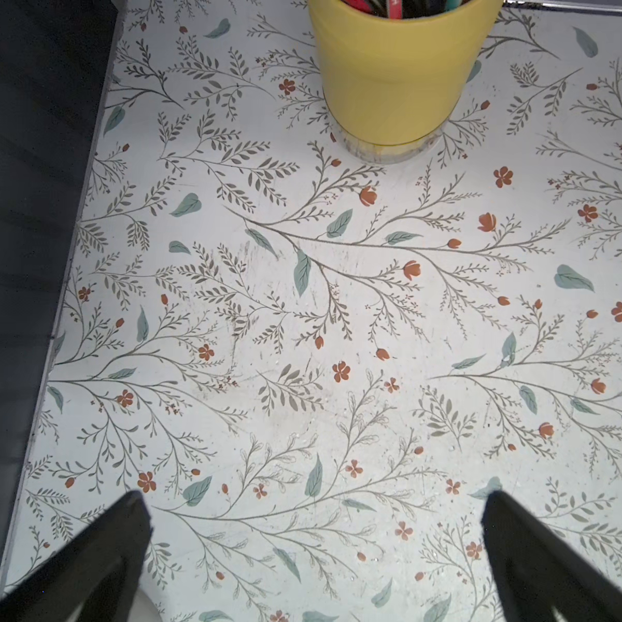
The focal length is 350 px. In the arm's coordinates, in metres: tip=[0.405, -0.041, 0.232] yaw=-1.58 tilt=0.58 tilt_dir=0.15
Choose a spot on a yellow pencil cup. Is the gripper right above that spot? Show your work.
Yellow pencil cup: pixel (395, 66)
Spot straight below the gripper: (340, 398)
Gap right in the picture ~ 0.036 m
Gap up in the picture ~ 0.180 m
Picture right, in the arm's axes = (cos(yaw), sin(yaw)) = (cos(-1.58), sin(-1.58)) = (-0.009, -1.000)
Picture up, in the arm's axes = (-sin(yaw), cos(yaw)) = (1.000, -0.009)
Move = gap right * picture right + gap up * picture up = 0.036 * (-0.009, -1.000) + 0.180 * (1.000, -0.009) = (0.180, -0.038) m
Target = tip + move = (0.405, -0.041) + (0.180, -0.038) = (0.585, -0.079) m
Length of the move = sqrt(0.180**2 + (-0.038)**2) = 0.184 m
Lined up (within 0.02 m)? 0.184 >= 0.02, so no
